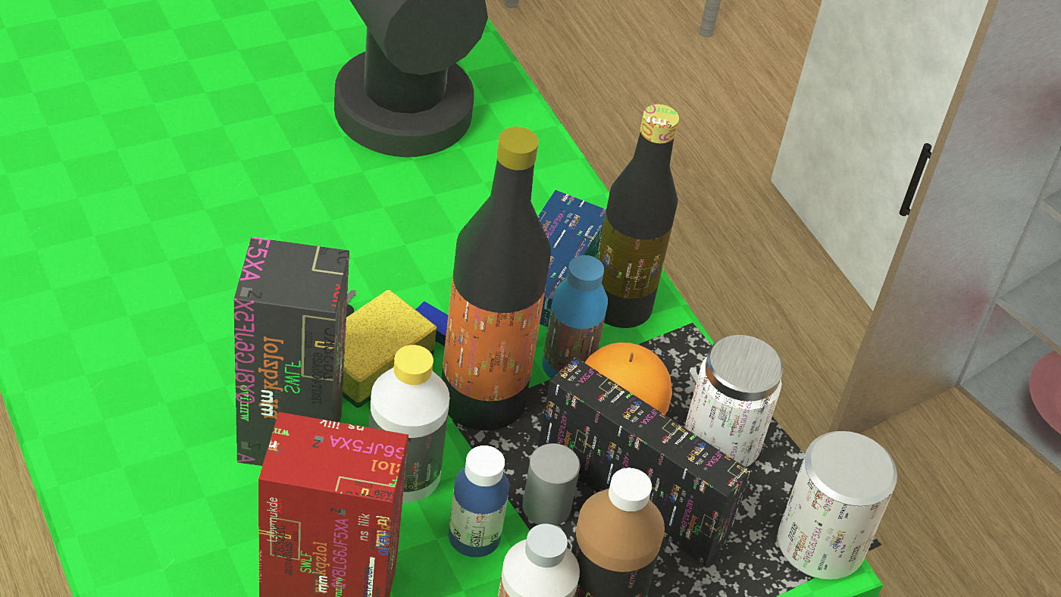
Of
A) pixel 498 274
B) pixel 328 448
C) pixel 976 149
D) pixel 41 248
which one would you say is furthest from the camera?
pixel 976 149

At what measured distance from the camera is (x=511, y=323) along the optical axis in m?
1.41

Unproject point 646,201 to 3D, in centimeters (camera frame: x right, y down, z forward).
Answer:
(9.9, -8.3, 149.9)

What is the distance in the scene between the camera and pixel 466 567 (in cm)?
141.0

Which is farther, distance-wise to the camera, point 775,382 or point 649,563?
point 775,382

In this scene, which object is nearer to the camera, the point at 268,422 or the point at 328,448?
the point at 328,448

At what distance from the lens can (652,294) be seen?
1.59m

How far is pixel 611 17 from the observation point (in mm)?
3385

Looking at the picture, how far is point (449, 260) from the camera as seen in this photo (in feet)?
5.39

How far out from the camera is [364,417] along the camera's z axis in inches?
59.20

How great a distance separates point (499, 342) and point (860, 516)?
0.32 meters

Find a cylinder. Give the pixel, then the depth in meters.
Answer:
(551, 484), 1.403 meters

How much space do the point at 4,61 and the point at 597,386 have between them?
2.430 feet

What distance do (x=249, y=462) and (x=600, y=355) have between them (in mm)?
307

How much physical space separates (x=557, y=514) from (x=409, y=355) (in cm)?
18.8

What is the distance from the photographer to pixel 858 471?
1.38 meters

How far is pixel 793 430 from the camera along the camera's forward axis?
2723 millimetres

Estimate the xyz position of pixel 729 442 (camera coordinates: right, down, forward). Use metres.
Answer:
(0.167, 0.121, 1.471)
